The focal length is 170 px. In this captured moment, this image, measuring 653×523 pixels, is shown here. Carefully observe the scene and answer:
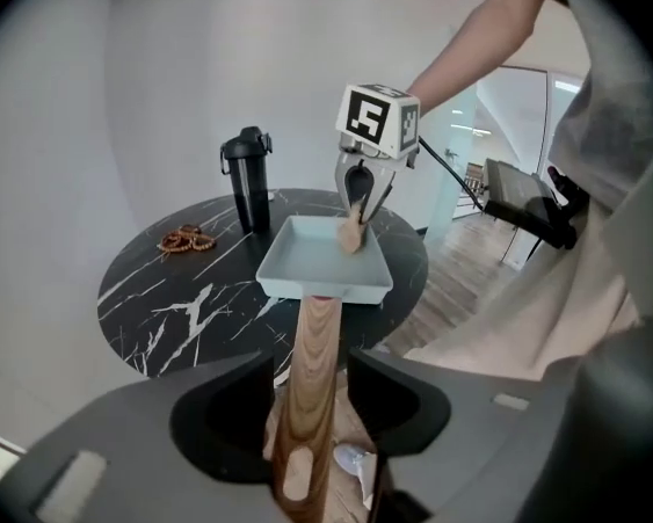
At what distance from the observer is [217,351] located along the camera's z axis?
148 millimetres

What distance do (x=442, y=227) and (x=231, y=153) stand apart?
225.1 cm

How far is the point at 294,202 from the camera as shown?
0.566 meters

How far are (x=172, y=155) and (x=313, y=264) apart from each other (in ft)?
3.006

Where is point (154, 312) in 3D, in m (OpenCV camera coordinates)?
(-0.236, 0.070, 0.172)

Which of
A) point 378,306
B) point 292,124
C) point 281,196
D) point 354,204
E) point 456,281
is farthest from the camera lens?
point 456,281

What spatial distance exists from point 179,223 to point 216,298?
40.8 centimetres

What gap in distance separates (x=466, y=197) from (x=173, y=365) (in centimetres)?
408.7

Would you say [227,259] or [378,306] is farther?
[227,259]

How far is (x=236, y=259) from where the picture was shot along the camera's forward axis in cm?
28.6

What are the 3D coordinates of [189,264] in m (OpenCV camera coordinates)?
(-0.247, 0.005, 0.264)

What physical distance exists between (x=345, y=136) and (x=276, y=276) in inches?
8.45

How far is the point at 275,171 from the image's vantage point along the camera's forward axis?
34.39 inches

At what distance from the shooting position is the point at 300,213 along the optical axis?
1.561 ft

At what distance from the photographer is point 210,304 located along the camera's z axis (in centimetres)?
19.8

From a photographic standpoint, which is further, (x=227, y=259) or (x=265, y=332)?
(x=227, y=259)

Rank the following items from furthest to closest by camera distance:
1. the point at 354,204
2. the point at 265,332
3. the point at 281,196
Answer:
1. the point at 281,196
2. the point at 354,204
3. the point at 265,332

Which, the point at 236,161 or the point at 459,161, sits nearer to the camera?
the point at 236,161

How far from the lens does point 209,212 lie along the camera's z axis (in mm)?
490

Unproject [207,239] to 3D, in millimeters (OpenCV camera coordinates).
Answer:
(-259, -50, 331)

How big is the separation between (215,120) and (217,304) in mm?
908

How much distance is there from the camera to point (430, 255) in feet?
5.758

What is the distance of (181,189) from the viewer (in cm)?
67.6
